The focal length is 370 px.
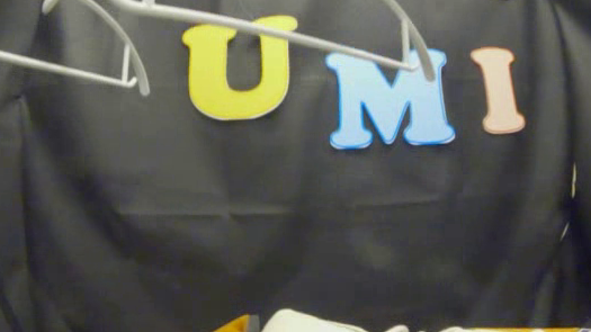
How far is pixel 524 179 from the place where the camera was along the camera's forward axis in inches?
33.75

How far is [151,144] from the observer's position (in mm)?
860

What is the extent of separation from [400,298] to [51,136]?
1.052 metres

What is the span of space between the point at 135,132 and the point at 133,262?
39.4 centimetres

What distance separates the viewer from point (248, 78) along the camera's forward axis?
901 millimetres

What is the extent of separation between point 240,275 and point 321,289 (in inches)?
8.17

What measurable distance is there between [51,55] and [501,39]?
1.363 metres

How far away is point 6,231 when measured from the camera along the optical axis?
2.367 feet

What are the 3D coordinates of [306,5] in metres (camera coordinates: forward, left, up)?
(0.940, -0.041, 0.522)

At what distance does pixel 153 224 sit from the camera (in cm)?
84.9

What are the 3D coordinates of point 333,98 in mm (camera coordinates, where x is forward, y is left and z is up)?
(891, -99, 192)

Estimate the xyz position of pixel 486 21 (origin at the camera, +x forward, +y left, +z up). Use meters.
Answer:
(0.896, -0.591, 0.472)

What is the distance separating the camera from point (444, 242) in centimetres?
86.3

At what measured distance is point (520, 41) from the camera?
2.882ft

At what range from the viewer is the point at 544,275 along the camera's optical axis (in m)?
0.818

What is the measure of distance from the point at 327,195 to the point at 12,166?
2.792ft

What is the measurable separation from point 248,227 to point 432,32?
2.595 ft

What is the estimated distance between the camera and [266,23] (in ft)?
3.089
